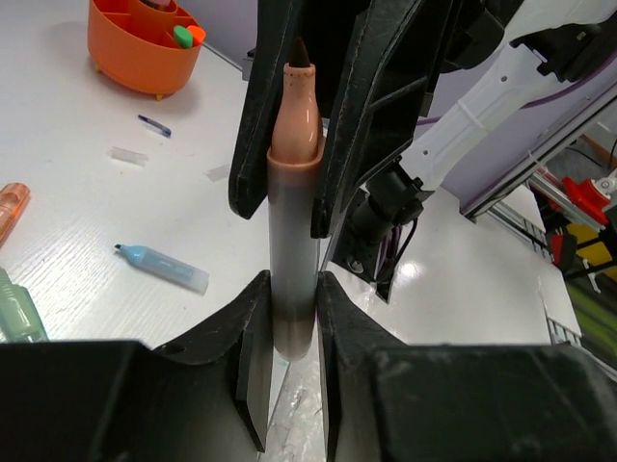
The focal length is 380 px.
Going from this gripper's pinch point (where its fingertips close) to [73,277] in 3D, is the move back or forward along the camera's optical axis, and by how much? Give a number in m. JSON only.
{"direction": "forward", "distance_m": 0.213}

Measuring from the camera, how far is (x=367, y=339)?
81 millimetres

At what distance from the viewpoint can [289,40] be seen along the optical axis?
0.098 m

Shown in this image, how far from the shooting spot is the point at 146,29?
1.665ft

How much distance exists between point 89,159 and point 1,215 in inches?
4.90

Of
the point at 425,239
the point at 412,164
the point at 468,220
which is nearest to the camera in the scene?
the point at 412,164

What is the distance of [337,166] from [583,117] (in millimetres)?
775

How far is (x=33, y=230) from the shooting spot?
0.369 metres

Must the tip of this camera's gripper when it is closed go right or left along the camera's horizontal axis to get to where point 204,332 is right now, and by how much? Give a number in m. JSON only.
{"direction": "left", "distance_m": 0.017}

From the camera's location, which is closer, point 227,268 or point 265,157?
point 265,157

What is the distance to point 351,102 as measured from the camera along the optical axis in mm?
95

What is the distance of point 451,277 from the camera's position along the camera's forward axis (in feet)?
2.282

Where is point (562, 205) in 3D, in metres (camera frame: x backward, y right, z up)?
(-1.321, 0.890, 0.110)

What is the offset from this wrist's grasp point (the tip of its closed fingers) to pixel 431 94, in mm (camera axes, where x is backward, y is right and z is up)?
(-4, 55, 74)

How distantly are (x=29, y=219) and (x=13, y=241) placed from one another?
28 millimetres

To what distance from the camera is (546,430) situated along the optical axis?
2.9 centimetres

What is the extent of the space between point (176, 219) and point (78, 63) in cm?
29.0

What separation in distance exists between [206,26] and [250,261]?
55.5 centimetres

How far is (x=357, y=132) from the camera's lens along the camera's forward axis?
95 mm

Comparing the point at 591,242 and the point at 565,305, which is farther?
the point at 591,242

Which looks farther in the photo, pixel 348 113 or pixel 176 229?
pixel 176 229

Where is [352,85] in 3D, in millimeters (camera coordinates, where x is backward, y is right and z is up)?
(-96, 10, 39)

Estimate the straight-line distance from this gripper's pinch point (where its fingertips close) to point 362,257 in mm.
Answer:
454

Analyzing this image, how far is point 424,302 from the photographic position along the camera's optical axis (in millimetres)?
613

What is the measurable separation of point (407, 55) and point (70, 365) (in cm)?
13.7

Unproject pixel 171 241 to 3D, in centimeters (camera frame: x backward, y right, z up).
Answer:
(-44.1, -16.4, -0.5)

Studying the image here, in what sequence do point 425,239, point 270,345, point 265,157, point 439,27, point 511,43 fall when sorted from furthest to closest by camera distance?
1. point 425,239
2. point 511,43
3. point 439,27
4. point 265,157
5. point 270,345
